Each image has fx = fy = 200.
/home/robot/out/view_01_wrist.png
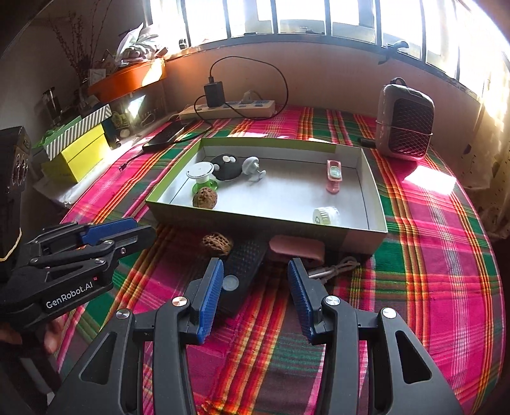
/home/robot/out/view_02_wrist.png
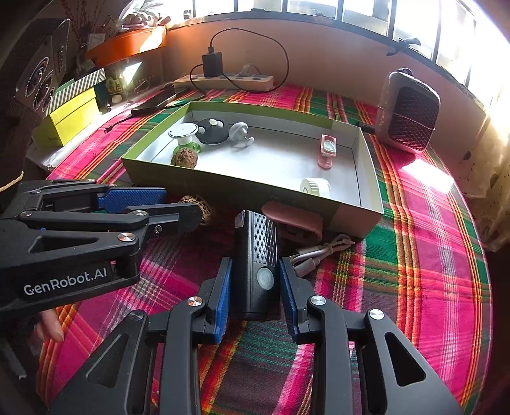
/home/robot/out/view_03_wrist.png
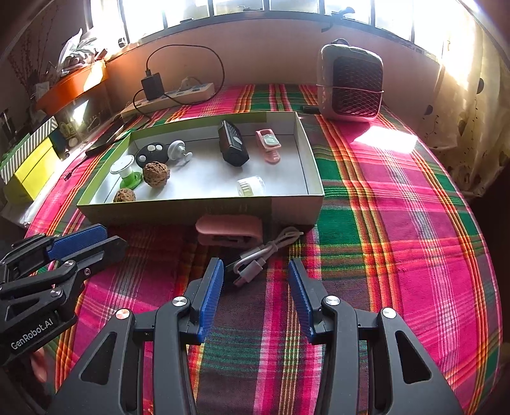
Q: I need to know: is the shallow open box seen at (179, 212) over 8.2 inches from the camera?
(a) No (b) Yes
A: a
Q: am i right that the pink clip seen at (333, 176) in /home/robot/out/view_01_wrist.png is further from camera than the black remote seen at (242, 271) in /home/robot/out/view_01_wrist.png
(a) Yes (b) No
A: a
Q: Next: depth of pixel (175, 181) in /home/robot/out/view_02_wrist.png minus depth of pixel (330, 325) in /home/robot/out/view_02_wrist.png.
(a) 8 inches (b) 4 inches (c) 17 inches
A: b
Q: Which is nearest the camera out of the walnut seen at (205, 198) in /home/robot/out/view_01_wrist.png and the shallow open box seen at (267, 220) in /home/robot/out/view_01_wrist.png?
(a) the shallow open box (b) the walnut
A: a
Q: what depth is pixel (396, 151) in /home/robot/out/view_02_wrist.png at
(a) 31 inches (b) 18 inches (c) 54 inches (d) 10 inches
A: d
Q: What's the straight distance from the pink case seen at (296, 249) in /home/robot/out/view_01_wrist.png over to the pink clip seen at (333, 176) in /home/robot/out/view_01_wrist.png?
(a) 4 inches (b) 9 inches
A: a
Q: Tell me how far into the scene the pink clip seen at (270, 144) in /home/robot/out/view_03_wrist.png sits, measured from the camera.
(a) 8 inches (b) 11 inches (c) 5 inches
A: a
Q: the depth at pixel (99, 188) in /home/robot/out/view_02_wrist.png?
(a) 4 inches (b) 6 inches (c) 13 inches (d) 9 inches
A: a
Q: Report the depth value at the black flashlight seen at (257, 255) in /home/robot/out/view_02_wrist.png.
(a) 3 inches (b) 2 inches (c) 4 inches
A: c
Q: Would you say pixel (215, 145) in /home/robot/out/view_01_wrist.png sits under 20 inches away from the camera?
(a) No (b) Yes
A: b
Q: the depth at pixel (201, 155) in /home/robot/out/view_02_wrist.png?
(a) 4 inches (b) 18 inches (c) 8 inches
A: c
